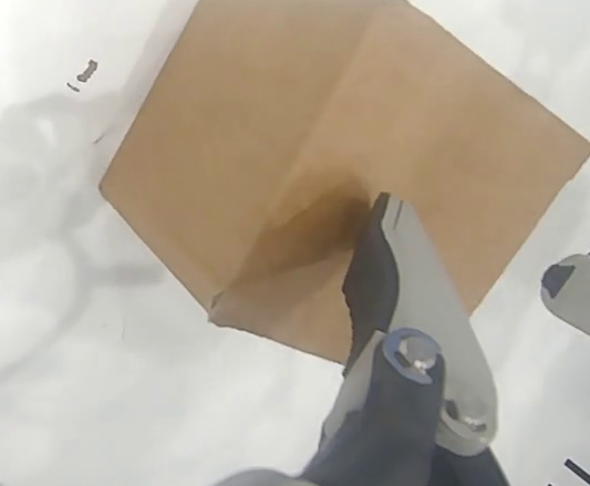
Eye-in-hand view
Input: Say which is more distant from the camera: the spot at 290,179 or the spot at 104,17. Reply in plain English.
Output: My answer is the spot at 104,17.
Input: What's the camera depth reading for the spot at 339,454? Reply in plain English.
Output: Its depth is about 8.1 cm.
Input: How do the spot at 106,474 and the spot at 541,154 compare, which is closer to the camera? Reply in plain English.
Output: The spot at 541,154 is nearer the lens.
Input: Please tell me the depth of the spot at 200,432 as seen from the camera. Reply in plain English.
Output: Depth: 26.4 cm.
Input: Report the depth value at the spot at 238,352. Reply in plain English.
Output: I'd say 25.4 cm.
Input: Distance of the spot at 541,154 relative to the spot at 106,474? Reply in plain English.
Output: Roughly 21.1 cm.
